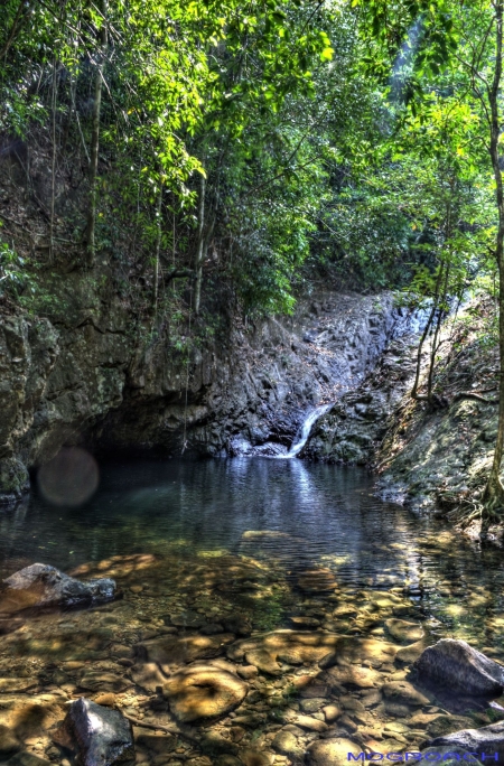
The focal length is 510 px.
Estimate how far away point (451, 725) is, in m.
2.67
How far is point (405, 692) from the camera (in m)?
2.97
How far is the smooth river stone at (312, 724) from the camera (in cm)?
272.1
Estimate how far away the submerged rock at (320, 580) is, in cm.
498.8
